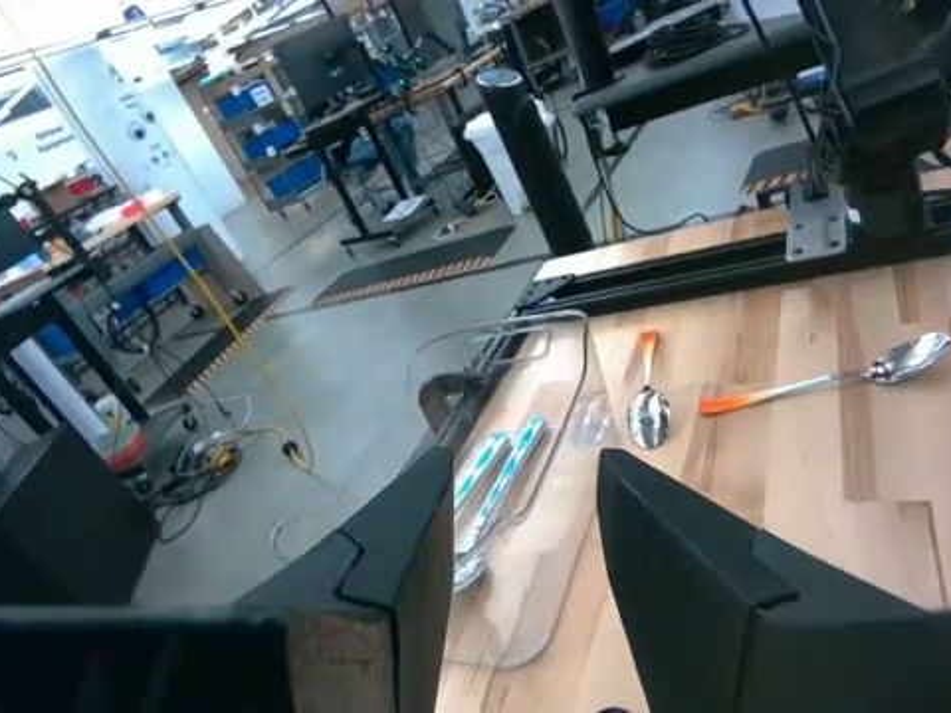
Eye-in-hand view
Question: How far to the side of the end effector does the spoon @ (910, 357) lie?
[1] 29.5 cm right [2] 29.5 cm left
Answer: [1] 29.5 cm right

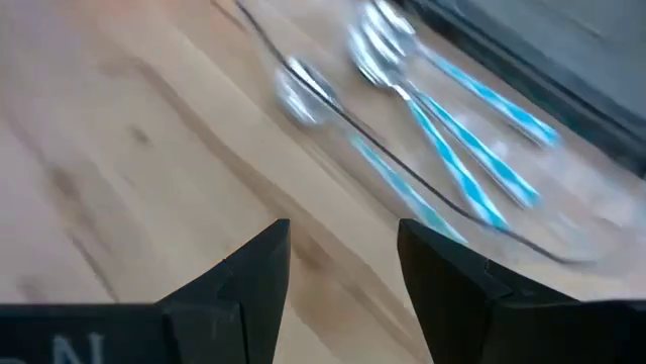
Question: How far to the side of the end effector does the spoon @ (375, 59) lie?
[1] 3.8 cm left [2] 3.8 cm right
Answer: [2] 3.8 cm right

